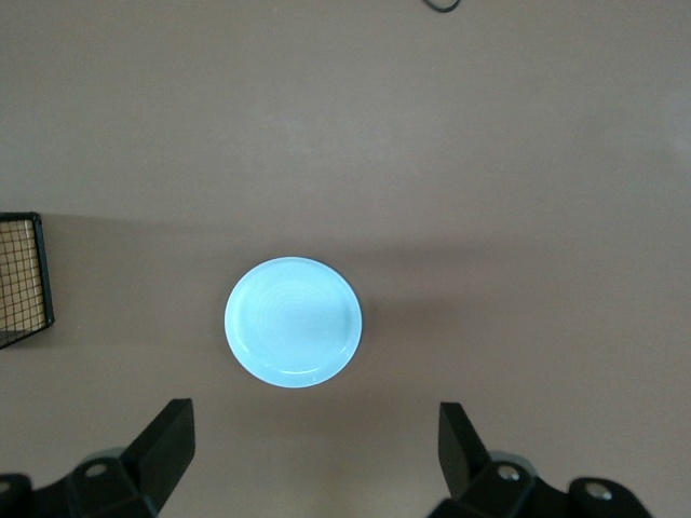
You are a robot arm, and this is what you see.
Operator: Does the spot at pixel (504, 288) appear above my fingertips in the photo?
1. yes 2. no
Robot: 1
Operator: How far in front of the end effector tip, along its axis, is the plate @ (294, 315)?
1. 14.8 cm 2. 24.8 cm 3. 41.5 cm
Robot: 3
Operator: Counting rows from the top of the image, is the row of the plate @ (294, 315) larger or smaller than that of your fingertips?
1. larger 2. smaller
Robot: 2
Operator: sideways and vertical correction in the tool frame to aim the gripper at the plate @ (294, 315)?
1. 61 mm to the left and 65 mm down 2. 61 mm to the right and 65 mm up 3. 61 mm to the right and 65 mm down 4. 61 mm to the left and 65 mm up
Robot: 1
